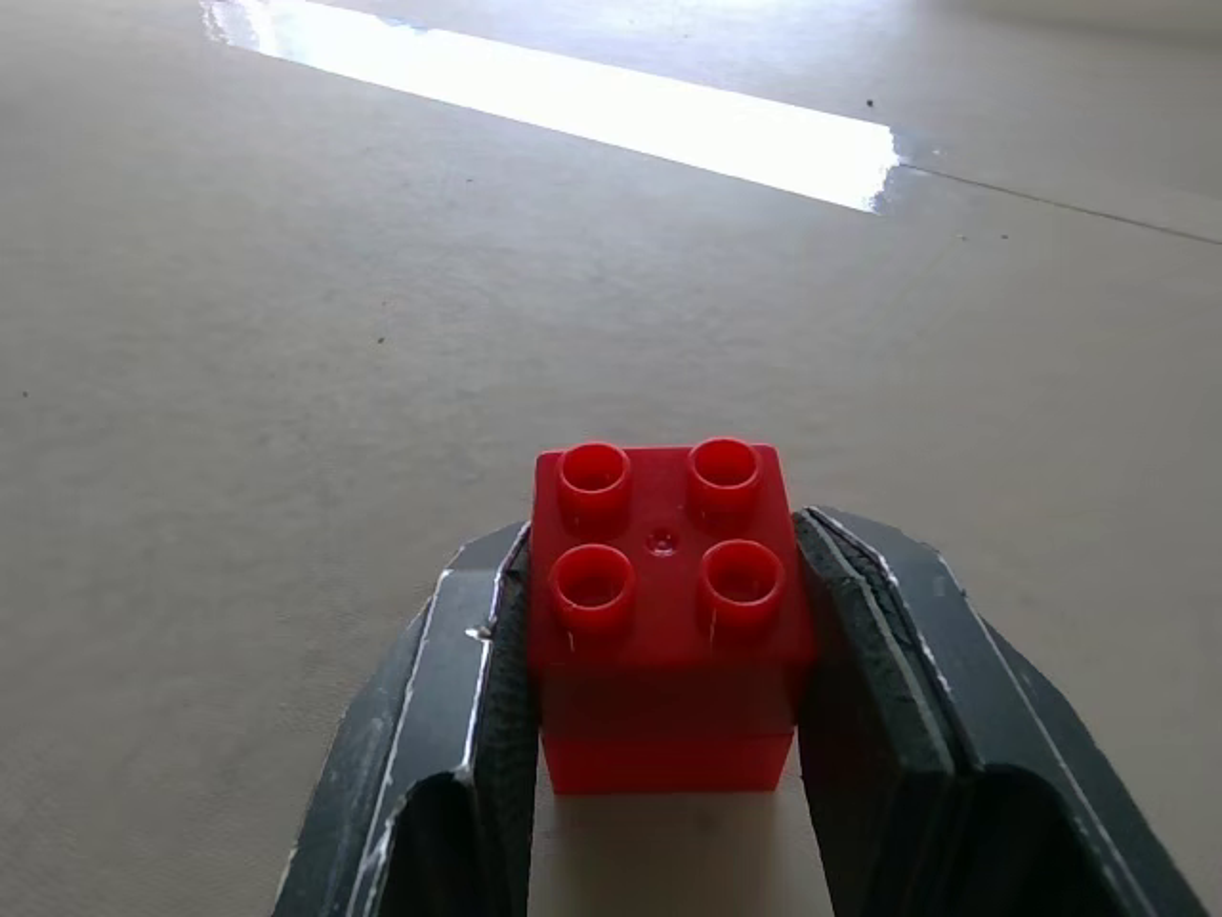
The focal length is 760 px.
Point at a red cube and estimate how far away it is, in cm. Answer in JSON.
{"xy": [663, 612], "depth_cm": 7.9}
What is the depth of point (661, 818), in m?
0.099
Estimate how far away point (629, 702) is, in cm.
8.1
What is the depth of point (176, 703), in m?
0.114
